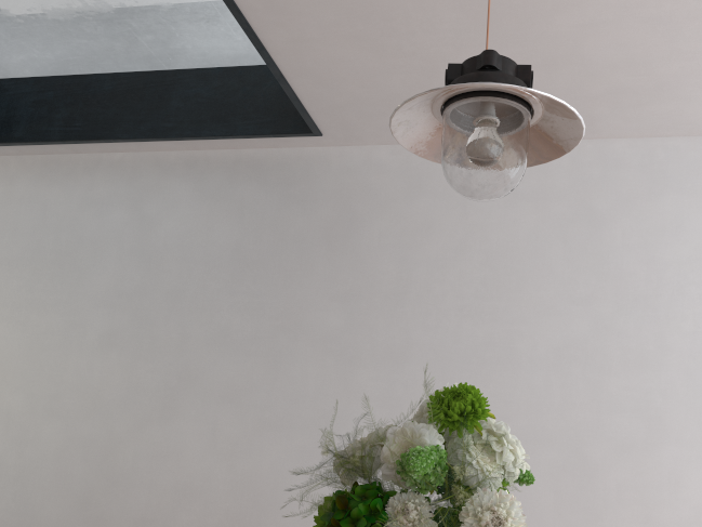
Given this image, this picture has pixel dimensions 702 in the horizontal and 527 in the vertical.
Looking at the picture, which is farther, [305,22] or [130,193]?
[130,193]

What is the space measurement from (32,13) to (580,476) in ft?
8.61

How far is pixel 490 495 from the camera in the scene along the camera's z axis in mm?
1167

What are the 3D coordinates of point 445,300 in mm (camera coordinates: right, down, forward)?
(347, 136, 3531)

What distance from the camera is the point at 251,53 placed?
3822 mm

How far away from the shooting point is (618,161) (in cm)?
352

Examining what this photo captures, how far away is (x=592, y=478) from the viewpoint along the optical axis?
126 inches

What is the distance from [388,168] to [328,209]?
28 cm

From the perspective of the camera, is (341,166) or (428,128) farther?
(341,166)

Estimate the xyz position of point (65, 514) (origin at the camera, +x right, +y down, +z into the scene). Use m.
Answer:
(-1.10, 0.97, 3.66)

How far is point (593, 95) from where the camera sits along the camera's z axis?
3264mm

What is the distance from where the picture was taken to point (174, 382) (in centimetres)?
372

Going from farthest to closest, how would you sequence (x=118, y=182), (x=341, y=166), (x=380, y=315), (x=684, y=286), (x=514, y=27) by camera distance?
(x=118, y=182), (x=341, y=166), (x=380, y=315), (x=684, y=286), (x=514, y=27)

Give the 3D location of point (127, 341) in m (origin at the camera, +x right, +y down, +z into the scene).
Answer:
(-0.89, 0.31, 3.83)

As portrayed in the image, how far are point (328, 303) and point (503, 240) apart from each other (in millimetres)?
699

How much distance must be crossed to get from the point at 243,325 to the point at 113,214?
79 centimetres

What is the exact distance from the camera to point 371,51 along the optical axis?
3.12 metres

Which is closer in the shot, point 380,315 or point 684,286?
point 684,286

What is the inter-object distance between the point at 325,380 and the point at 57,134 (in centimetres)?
157

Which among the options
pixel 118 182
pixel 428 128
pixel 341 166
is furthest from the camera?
pixel 118 182

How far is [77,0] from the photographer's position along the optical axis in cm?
357

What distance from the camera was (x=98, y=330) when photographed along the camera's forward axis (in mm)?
3876

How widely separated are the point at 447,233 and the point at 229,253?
873 mm
